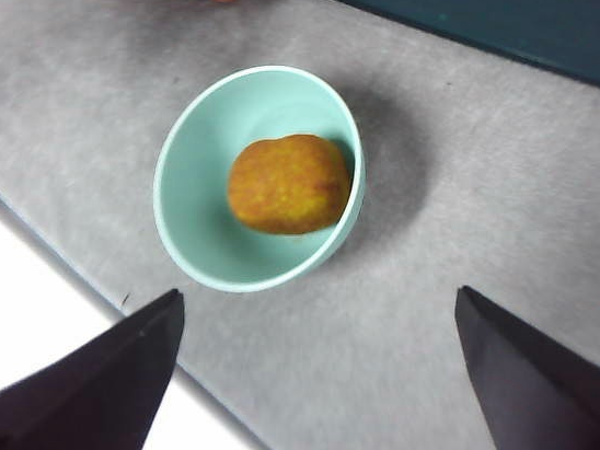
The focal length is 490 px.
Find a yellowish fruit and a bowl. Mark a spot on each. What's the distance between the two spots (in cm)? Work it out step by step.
Yellowish fruit: pixel (287, 186), depth ≈ 25.6 cm
Bowl: pixel (196, 242), depth ≈ 28.1 cm
Offset across the image ≈ 6.2 cm
Depth offset = 28.1 − 25.6 = 2.5 cm
Total distance = √(offset across the image² + depth offset²) = √(6.2² + 2.5²) = 6.7 cm
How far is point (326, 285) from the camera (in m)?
0.283
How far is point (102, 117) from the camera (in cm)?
38.2
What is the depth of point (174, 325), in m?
0.115
